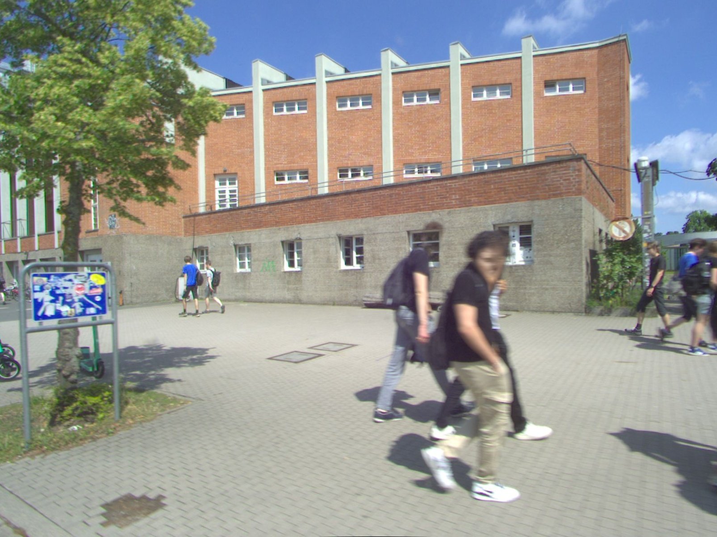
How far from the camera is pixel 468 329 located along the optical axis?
259 cm

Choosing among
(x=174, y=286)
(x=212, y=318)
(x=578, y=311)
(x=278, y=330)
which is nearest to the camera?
(x=278, y=330)

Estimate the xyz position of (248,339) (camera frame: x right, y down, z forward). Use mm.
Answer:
(-2309, 1438, 9236)

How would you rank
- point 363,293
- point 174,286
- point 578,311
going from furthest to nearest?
point 174,286, point 363,293, point 578,311

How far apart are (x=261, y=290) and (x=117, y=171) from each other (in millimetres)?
13440

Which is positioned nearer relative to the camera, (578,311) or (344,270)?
(578,311)

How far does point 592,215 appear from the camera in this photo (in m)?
13.2

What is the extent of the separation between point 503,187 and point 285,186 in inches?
487

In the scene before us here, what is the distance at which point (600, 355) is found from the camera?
6.96 metres

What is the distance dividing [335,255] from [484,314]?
14.0 metres

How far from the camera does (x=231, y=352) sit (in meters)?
7.93

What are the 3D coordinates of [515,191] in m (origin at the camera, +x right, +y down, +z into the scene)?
(4.59, -2.17, 12.75)

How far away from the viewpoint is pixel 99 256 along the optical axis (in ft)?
71.1

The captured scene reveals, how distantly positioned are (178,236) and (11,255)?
65.2ft

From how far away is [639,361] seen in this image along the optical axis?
644 cm

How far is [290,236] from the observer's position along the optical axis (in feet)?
59.0

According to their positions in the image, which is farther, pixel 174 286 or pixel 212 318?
pixel 174 286

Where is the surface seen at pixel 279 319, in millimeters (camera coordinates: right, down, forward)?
(-2273, 1410, 12693)

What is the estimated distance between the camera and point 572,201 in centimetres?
1187

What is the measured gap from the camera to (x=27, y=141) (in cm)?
446

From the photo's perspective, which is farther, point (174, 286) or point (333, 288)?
point (174, 286)

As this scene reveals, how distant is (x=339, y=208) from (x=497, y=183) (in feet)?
19.7

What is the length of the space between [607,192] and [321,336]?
13474mm
